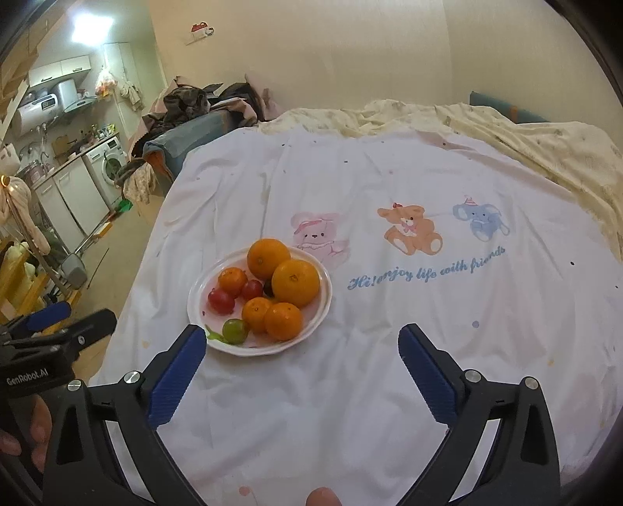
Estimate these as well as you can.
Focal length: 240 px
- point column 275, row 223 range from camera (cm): 44.4
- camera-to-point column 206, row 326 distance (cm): 28.5
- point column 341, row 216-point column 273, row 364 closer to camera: point column 273, row 364
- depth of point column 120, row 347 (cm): 25.3
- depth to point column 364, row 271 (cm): 33.3
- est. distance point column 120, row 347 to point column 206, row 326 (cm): 14.5
